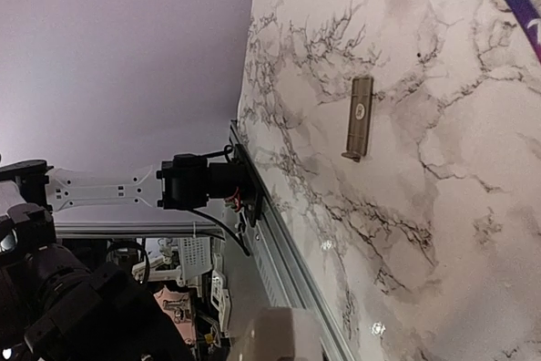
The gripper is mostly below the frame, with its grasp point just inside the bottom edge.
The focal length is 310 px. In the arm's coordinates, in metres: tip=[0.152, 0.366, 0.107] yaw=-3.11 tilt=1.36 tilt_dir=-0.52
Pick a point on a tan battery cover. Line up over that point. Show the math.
Tan battery cover: pixel (359, 118)
Going straight down, the gripper lands at: (467, 311)
Offset right in the image ≈ -0.086 m
Offset up in the image ≈ 0.116 m
Image right, in the arm's axes = (cos(yaw), sin(yaw)) = (cos(-3.11), sin(-3.11)) = (-1.000, -0.032)
Image up, in the arm's axes = (-sin(yaw), cos(yaw)) = (0.032, -1.000)
Move = offset right × image right + offset up × image up = -0.086 × (-1.000, -0.032) + 0.116 × (0.032, -1.000) = (0.090, -0.113) m
Goal = tip + move = (0.152, 0.366) + (0.090, -0.113) = (0.242, 0.253) m
Length of the move = √(0.090² + (-0.113)²) = 0.144 m
Already lined up (within 0.02 m)? 0.144 ≥ 0.02, so no
